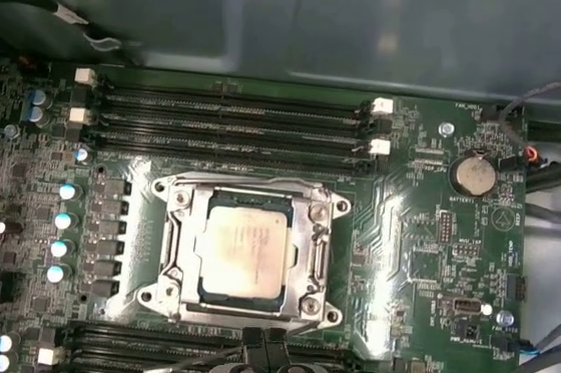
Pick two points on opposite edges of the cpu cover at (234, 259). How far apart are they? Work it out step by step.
Actual size ≈ 7.5 cm
Edges: (230, 326), (241, 177)
Apparent size = √((241 − 230)² + (326 − 177)²) = 149 px
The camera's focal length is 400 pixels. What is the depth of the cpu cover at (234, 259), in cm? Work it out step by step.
Depth = focal length × actual size / apparent size = 400 × 7.5 / 149 = 20.1 cm
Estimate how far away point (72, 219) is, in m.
0.198
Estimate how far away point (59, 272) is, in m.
0.193
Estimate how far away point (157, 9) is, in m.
0.163
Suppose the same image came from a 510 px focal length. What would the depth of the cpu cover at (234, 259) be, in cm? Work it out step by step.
Depth = focal length × actual size / apparent size = 510 × 7.5 / 149 = 25.7 cm
